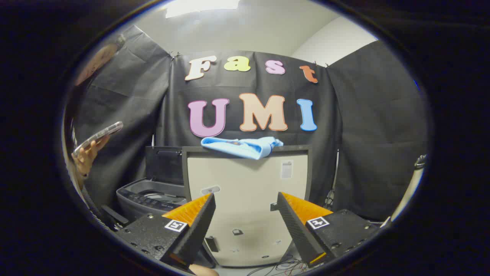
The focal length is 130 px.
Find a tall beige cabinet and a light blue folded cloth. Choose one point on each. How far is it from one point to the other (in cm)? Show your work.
Tall beige cabinet: pixel (245, 191), depth: about 31.5 cm
Light blue folded cloth: pixel (242, 147), depth: about 31.4 cm
Gap in the image plane: about 13.8 cm
Depth gap = 31.5 - 31.4 = 0.1 cm
Distance = sqrt(gap in the image plane^2 + depth gap^2) = sqrt(13.8^2 + 0.1^2) = 13.8 cm
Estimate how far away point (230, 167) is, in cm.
31.4
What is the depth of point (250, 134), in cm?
80.8
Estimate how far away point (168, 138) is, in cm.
75.6
